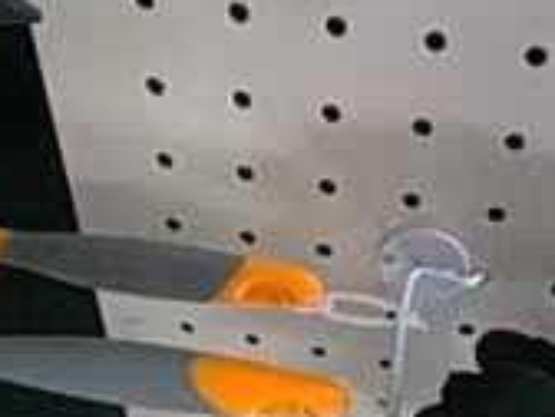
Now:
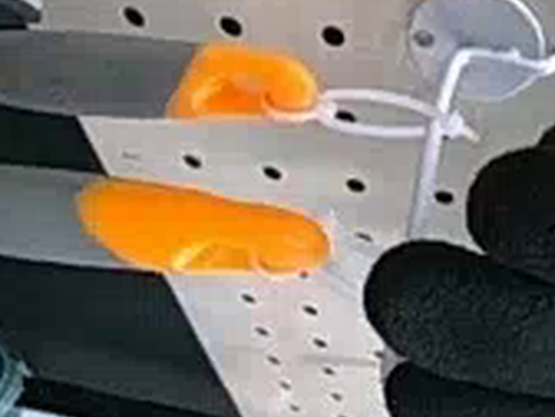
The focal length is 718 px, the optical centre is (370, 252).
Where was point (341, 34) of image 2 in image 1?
[330, 250]
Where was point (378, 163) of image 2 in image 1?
[340, 337]
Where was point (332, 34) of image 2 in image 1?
[323, 249]
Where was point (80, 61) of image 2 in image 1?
[154, 262]
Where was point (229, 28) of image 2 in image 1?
[246, 237]
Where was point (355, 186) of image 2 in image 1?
[318, 352]
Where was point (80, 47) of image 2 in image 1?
[154, 253]
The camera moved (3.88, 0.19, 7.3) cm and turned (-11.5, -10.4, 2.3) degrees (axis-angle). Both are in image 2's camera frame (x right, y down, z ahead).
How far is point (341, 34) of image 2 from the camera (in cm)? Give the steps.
In image 1: (330, 250)
Lens distortion: small
Without the rotation = (330, 250) rotated by (11.5, 10.4, -2.3) degrees = (459, 102)
Shift in x = 459 - 341 = 118 px
Pixels from centre = 459 - 370 = 89 px
Depth = (focal length * move right - pixels from centre * move ahead) / shift = (718 * 3.88 - 89 * 7.3) / 118 = (2785.84 - 649.7) / 118 = 2136.14 / 118 = 18.1 cm
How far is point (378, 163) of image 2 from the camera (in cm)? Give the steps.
In image 1: (340, 337)
Lens distortion: small
Without the rotation = (340, 337) rotated by (11.5, 10.4, -2.3) degrees = (472, 191)
Shift in x = 472 - 378 = 94 px
Pixels from centre = 472 - 370 = 102 px
Depth = (focal length * move right - pixels from centre * move ahead) / shift = (718 * 3.88 - 102 * 7.3) / 94 = (2785.84 - 744.6) / 94 = 2041.24 / 94 = 21.7 cm
